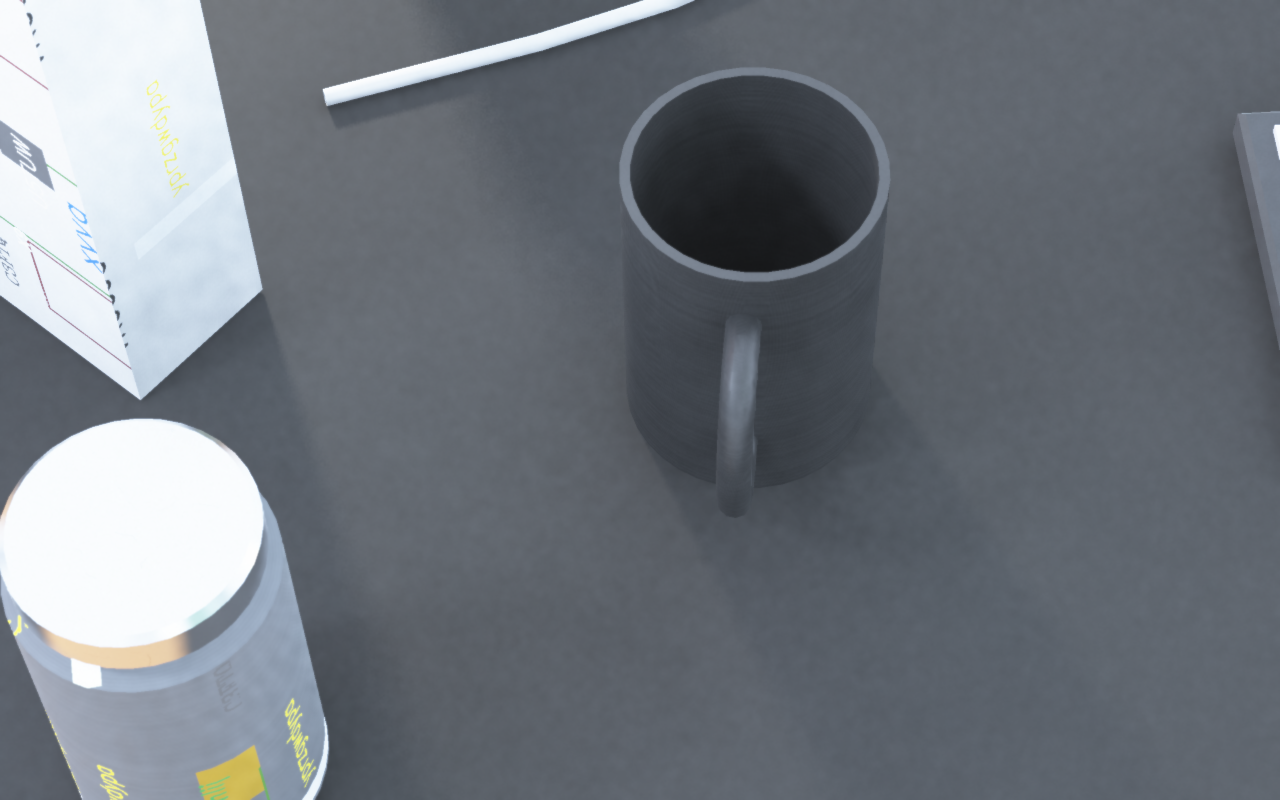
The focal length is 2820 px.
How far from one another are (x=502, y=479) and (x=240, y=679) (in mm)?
165

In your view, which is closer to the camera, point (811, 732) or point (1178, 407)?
point (811, 732)

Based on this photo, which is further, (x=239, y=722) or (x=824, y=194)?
(x=824, y=194)

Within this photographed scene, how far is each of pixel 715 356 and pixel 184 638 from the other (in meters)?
0.187

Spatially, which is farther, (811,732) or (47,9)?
(811,732)

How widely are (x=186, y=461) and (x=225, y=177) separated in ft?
0.524

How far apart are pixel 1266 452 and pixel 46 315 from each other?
14.81 inches

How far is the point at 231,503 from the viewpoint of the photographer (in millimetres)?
693

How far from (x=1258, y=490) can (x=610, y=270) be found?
21.2 cm

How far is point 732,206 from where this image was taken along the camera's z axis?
84.9 centimetres

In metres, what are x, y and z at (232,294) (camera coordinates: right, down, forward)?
(-0.127, -0.033, 0.877)

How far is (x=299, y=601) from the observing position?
2.720ft

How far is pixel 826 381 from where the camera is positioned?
812 mm

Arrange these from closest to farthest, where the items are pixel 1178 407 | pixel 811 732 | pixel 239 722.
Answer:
pixel 239 722
pixel 811 732
pixel 1178 407

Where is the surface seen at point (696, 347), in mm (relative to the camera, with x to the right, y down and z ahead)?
(16, -15, 792)

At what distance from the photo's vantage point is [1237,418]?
0.859m

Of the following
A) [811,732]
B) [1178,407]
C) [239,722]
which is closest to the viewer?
[239,722]

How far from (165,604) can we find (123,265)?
171mm

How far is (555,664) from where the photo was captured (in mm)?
816

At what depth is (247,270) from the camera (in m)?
0.877

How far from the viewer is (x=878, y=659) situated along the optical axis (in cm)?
81.6

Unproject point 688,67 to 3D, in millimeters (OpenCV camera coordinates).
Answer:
(16, -111, 939)

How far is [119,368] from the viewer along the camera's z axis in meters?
0.861
